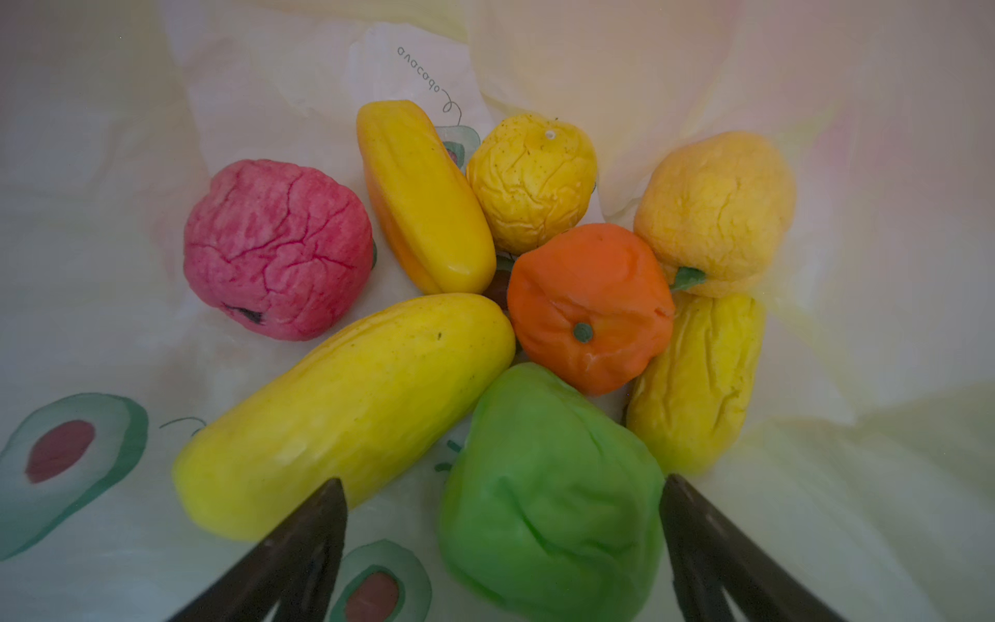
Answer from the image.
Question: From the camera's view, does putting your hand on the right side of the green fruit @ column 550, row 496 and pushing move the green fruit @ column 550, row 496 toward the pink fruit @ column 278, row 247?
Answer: Yes

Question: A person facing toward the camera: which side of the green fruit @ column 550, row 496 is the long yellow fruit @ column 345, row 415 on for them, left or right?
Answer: Right

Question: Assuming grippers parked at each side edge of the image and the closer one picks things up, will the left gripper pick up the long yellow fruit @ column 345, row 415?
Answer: Yes

